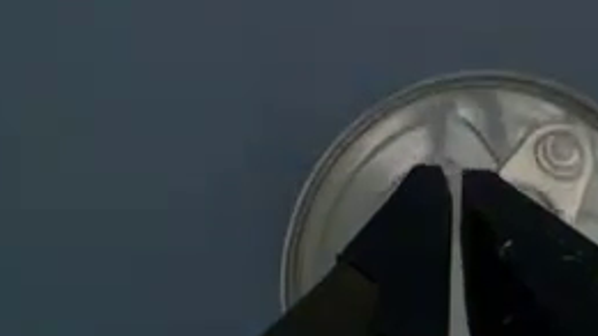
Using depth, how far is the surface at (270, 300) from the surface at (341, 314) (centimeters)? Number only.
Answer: 11.4
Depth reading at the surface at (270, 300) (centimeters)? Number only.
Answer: 17.9
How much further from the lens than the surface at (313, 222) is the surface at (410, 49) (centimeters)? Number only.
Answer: 3.5
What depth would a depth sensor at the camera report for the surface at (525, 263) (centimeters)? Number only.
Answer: 7.5
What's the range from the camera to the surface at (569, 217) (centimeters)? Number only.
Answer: 14.5
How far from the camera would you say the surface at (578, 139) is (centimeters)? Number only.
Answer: 14.6
